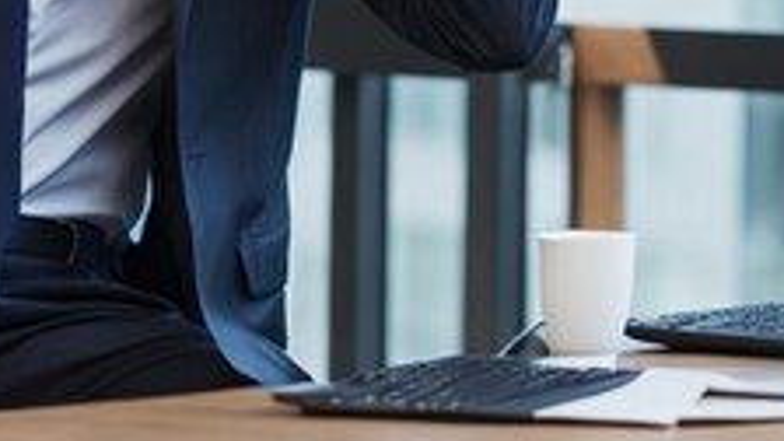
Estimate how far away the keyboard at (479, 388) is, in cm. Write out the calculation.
Edge pixels: (278, 392), (608, 392)
Actual span ≈ 20.5 cm
Span in the image = 608 − 278 = 330 px
Focal length ≈ 3440 px
Depth = focal length × actual span ÷ span in the image = 3440 × 20.5 ÷ 330 = 213.7 cm
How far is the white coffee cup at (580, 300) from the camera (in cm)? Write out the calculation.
Edge pixels: (586, 229), (586, 356)
Actual span ≈ 9.0 cm
Span in the image = 356 − 229 = 127 px
Depth = focal length × actual span ÷ span in the image = 3440 × 9.0 ÷ 127 = 243.8 cm
